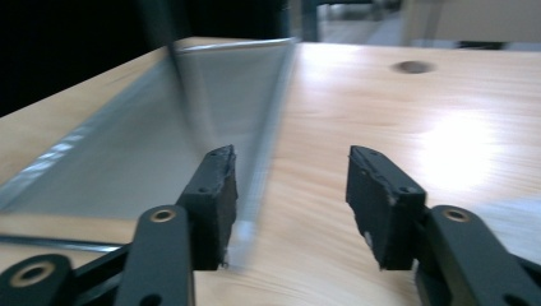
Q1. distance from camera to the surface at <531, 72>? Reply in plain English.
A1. The surface at <531, 72> appears at a camera distance of 34.4 cm.

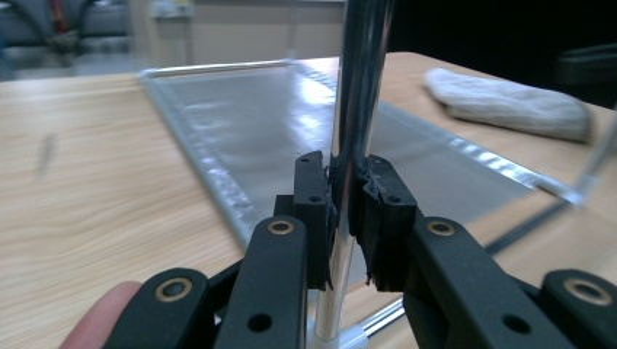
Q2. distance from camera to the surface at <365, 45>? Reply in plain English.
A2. The surface at <365, 45> appears at a camera distance of 7.4 cm.

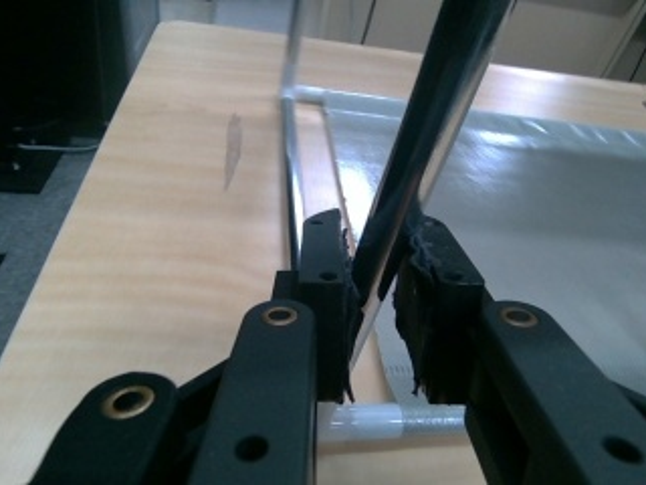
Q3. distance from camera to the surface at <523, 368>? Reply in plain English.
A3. The surface at <523, 368> appears at a camera distance of 6.1 cm.

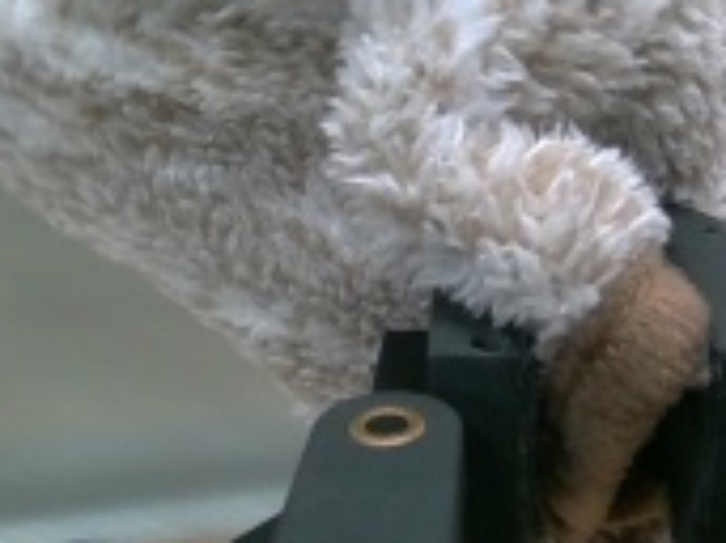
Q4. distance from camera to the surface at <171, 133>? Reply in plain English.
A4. The surface at <171, 133> appears at a camera distance of 11.0 cm.

